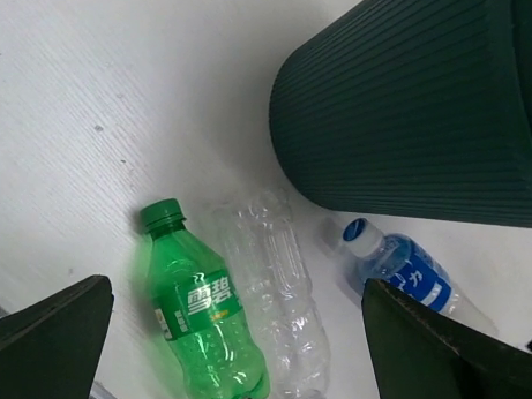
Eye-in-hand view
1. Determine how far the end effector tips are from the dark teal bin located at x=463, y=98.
Around 15.0 centimeters to the dark teal bin located at x=463, y=98.
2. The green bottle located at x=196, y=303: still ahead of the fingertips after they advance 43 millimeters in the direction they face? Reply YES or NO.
YES
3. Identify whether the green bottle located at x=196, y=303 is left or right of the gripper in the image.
Looks like left.
